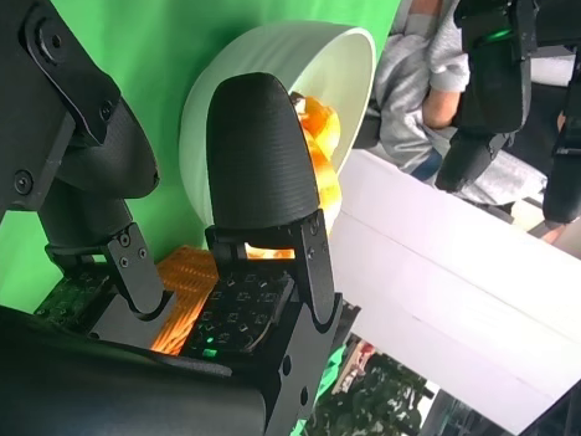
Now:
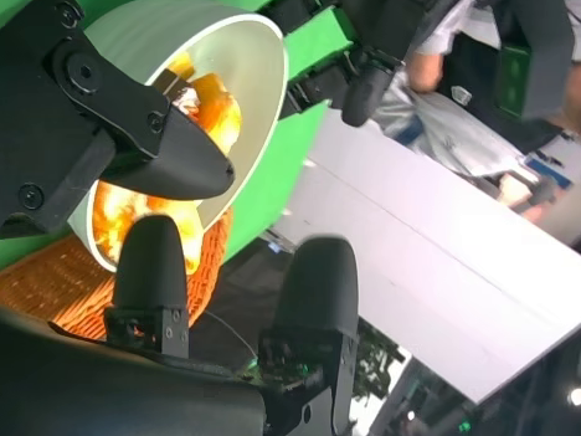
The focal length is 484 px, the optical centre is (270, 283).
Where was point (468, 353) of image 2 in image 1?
[501, 384]
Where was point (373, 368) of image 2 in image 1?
[402, 406]
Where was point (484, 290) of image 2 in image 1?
[511, 317]
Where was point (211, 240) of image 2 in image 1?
hidden
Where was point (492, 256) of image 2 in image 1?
[515, 283]
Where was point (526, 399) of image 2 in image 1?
[565, 428]
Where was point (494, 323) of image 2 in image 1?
[525, 351]
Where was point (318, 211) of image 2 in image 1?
[334, 252]
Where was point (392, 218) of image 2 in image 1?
[410, 252]
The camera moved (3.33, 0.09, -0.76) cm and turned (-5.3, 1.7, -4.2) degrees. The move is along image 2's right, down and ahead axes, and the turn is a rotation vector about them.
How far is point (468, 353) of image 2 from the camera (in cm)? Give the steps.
Same point in image 1: (501, 384)
Lens distortion: small
Without the rotation = (501, 384) rotated by (5.3, -1.7, 4.2) degrees = (474, 353)
Parallax in x = 474 − 468 = 6 px, too small to triangulate
Depth by eye ≈ 256.5 cm
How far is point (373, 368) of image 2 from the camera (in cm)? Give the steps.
Same point in image 1: (402, 406)
Lens distortion: small
Without the rotation = (402, 406) rotated by (5.3, -1.7, 4.2) degrees = (377, 367)
Parallax in x = 377 − 373 = 4 px, too small to triangulate
Depth by eye ≈ 428.6 cm
